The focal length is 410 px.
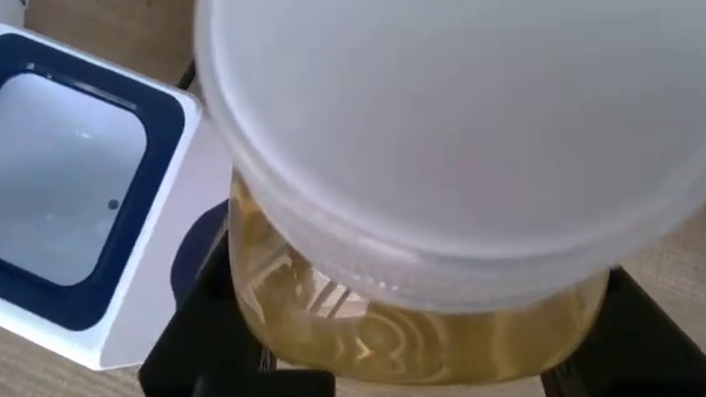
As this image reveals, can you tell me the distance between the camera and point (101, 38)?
0.20m

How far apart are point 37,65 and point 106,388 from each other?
123 millimetres

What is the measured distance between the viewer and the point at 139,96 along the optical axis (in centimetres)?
13.5

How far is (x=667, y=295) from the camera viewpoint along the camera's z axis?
0.16 metres

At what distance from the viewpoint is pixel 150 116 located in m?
0.14

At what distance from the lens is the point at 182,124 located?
0.14 meters

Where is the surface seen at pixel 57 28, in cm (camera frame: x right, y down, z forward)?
(-14.9, -8.6, 20.5)

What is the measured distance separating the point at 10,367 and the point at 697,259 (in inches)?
11.10

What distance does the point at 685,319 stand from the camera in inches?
6.31

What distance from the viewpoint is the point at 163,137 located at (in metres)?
0.14

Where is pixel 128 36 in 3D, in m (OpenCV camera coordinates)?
(-0.111, -0.080, 0.202)

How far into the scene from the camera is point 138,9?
0.673 ft

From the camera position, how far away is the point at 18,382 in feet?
0.54

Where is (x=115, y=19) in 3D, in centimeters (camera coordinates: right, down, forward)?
(-11.9, -9.0, 20.4)
